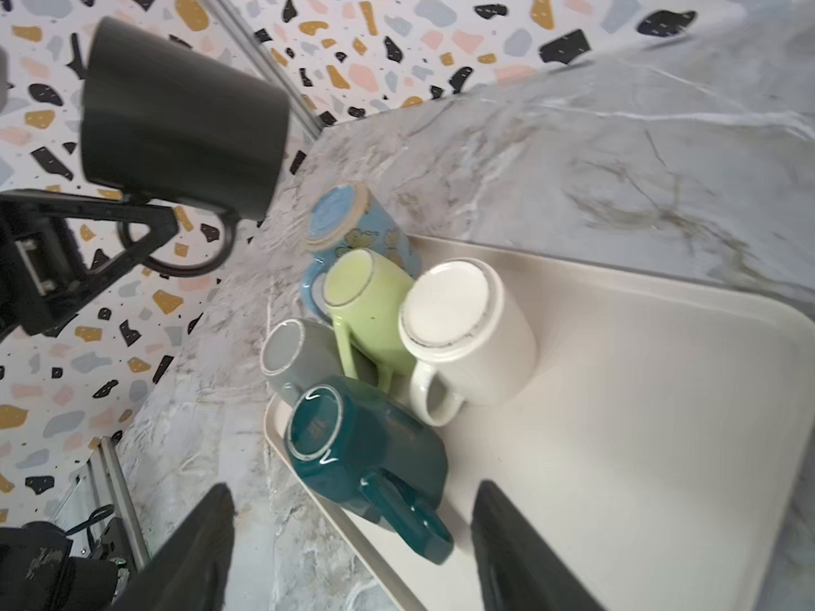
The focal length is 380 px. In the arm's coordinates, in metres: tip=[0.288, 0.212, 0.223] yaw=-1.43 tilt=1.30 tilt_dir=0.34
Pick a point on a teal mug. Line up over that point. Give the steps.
Teal mug: pixel (367, 456)
Going straight down, the gripper lands at: (564, 604)
Offset right in the picture ≈ -0.072 m
Offset up in the picture ≈ 0.064 m
Picture right, in the arm's axes = (cos(yaw), sin(yaw)) = (cos(-1.43), sin(-1.43)) = (0.140, -0.990)
Picture up, in the arm's axes = (-sin(yaw), cos(yaw)) = (0.990, 0.140)
Move = offset right × picture right + offset up × picture up = -0.072 × (0.140, -0.990) + 0.064 × (0.990, 0.140) = (0.053, 0.080) m
Target = tip + move = (0.288, 0.212) + (0.053, 0.080) = (0.341, 0.292) m
Length of the move = √(0.053² + 0.080²) = 0.096 m
Lined up before the move (within 0.02 m)? 0.096 ≥ 0.02, so no
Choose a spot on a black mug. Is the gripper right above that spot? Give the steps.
Black mug: pixel (182, 134)
Going straight down, the gripper lands at: (564, 604)
Offset right in the picture ≈ -0.065 m
Offset up in the picture ≈ 0.157 m
Picture right, in the arm's axes = (cos(yaw), sin(yaw)) = (cos(-1.43), sin(-1.43)) = (0.140, -0.990)
Picture up, in the arm's axes = (-sin(yaw), cos(yaw)) = (0.990, 0.140)
Move = offset right × picture right + offset up × picture up = -0.065 × (0.140, -0.990) + 0.157 × (0.990, 0.140) = (0.146, 0.086) m
Target = tip + move = (0.288, 0.212) + (0.146, 0.086) = (0.434, 0.298) m
Length of the move = √(0.146² + 0.086²) = 0.169 m
Lined up (within 0.02 m)? 0.169 ≥ 0.02, so no
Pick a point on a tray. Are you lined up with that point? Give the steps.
Tray: pixel (641, 451)
Going straight down, the gripper lands at: (564, 604)
Offset right in the picture ≈ 0.069 m
Offset up in the picture ≈ 0.064 m
Picture right, in the arm's axes = (cos(yaw), sin(yaw)) = (cos(-1.43), sin(-1.43)) = (0.140, -0.990)
Picture up, in the arm's axes = (-sin(yaw), cos(yaw)) = (0.990, 0.140)
Move = offset right × picture right + offset up × picture up = 0.069 × (0.140, -0.990) + 0.064 × (0.990, 0.140) = (0.073, -0.059) m
Target = tip + move = (0.288, 0.212) + (0.073, -0.059) = (0.361, 0.153) m
Length of the move = √(0.073² + (-0.059)²) = 0.094 m
Lined up (within 0.02 m)? 0.094 ≥ 0.02, so no
